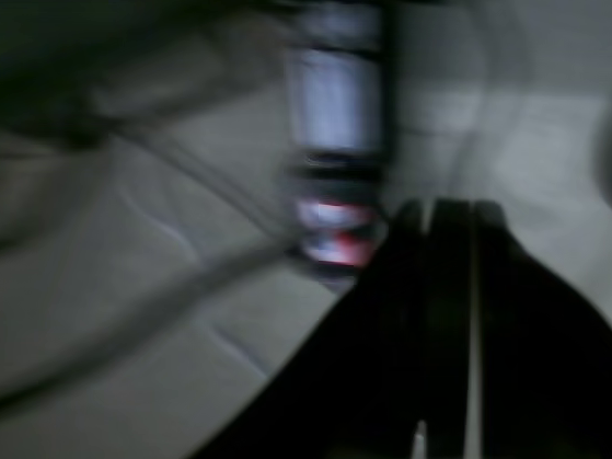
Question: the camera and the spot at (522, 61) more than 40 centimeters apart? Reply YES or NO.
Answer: NO

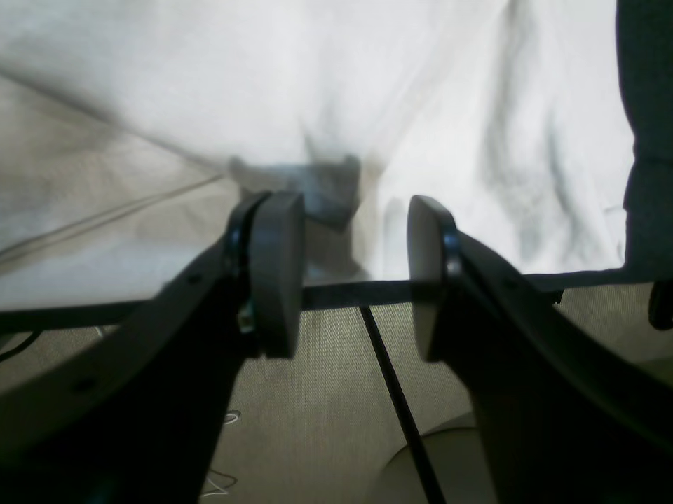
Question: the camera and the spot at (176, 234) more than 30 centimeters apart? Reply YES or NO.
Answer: NO

